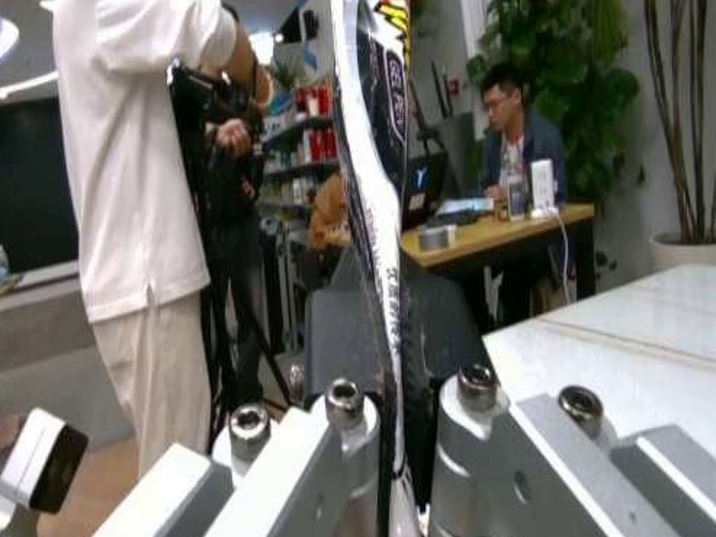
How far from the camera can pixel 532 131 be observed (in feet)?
7.557

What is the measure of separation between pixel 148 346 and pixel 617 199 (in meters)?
2.757

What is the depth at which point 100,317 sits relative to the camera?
1.069m

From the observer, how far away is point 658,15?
225.3 cm

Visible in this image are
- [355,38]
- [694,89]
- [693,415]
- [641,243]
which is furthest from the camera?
[641,243]

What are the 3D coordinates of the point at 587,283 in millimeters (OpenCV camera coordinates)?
(893, 43, 1897)

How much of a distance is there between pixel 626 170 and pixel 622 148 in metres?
0.098

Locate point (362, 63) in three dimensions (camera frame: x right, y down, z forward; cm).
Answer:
(0.1, -3.6, 10.9)

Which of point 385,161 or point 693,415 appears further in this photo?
point 693,415

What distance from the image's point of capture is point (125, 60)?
0.964m

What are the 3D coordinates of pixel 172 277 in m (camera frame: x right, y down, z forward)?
(-0.453, 0.016, 1.111)

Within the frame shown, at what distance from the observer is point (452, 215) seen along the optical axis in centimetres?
198.8

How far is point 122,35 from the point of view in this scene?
954 millimetres

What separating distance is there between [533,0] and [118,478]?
2.879 meters

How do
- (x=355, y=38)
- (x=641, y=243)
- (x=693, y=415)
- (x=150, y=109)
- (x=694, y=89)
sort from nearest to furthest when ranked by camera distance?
1. (x=355, y=38)
2. (x=693, y=415)
3. (x=150, y=109)
4. (x=694, y=89)
5. (x=641, y=243)

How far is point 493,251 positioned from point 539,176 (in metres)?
0.320

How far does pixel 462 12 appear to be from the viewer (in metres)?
2.929

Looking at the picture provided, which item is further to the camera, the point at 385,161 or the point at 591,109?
the point at 591,109

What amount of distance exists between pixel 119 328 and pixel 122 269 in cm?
10.7

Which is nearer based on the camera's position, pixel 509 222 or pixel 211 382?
pixel 211 382

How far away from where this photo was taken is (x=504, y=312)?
8.154ft

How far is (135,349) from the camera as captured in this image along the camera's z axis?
1.073m

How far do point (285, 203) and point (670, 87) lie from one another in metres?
2.296
